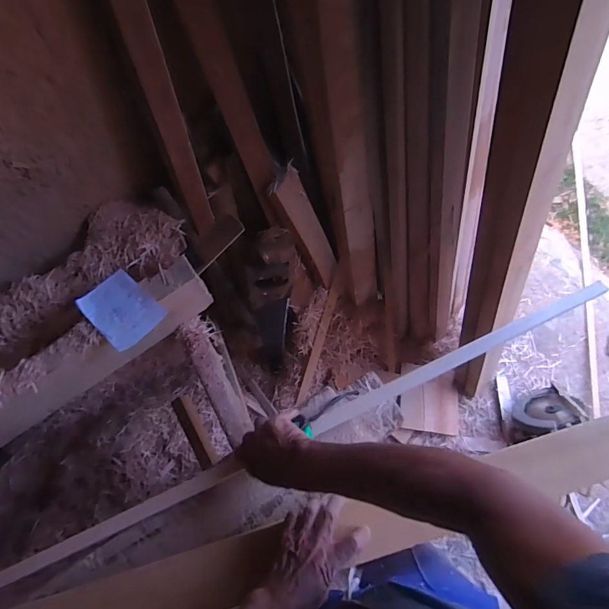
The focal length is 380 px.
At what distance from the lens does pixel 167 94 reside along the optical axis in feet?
2.162

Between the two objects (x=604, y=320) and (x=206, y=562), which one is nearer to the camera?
(x=206, y=562)

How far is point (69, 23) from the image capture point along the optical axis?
57.7 cm

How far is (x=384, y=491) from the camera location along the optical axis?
0.400 metres

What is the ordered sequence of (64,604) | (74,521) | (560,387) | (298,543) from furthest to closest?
1. (560,387)
2. (74,521)
3. (64,604)
4. (298,543)

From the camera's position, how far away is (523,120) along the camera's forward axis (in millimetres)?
557

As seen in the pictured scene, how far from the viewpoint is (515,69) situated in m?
0.520

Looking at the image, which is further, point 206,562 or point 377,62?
point 377,62

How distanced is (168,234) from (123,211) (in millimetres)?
112

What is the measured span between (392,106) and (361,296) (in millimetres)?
583

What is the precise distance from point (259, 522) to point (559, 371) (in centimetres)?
122.9

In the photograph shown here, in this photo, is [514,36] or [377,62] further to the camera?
[377,62]

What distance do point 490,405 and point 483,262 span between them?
700 millimetres

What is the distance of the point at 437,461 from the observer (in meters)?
0.366

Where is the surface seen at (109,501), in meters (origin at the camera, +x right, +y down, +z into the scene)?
(-0.577, 0.581, 1.126)

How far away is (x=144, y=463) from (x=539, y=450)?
1.027m

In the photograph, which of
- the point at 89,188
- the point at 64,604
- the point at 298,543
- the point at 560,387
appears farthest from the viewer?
the point at 560,387

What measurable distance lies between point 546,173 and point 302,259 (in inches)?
22.82

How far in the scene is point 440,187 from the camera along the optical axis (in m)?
0.762

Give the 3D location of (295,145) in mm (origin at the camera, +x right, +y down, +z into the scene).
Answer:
(-23, -390, 934)

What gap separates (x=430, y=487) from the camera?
35.9cm

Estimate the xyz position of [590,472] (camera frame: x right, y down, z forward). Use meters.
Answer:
(0.412, 0.241, 0.549)

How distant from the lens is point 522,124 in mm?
563
